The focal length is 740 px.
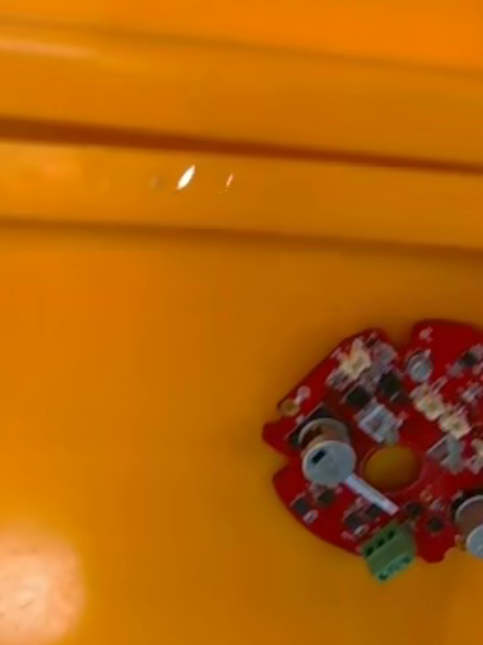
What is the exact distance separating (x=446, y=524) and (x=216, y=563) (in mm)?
81

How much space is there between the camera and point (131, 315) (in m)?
0.225

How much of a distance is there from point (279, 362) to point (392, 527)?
0.073 meters

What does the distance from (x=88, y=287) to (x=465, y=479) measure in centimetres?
13.8

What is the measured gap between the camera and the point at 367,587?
0.268 metres

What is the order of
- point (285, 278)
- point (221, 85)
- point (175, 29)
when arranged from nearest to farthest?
point (221, 85)
point (175, 29)
point (285, 278)

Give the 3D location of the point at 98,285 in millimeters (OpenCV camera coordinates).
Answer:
(-43, -11, 221)

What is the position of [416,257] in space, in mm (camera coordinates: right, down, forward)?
(52, -19, 232)

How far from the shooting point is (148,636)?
263mm

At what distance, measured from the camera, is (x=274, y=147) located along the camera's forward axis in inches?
6.10

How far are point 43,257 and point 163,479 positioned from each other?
3.26 inches

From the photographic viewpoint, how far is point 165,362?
0.231 meters

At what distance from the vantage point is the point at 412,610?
0.274 metres

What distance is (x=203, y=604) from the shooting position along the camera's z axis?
261mm

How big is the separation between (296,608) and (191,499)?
0.206ft

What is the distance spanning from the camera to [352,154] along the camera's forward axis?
6.20 inches

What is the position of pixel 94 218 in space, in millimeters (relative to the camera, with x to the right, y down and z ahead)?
(-31, -21, 154)

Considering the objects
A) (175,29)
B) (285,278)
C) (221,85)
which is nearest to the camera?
(221,85)

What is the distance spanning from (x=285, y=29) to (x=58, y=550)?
17.8 centimetres

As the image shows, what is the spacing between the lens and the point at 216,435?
0.790 feet

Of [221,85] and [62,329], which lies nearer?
[221,85]

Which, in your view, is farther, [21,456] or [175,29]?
[21,456]

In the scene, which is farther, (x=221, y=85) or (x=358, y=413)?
(x=358, y=413)
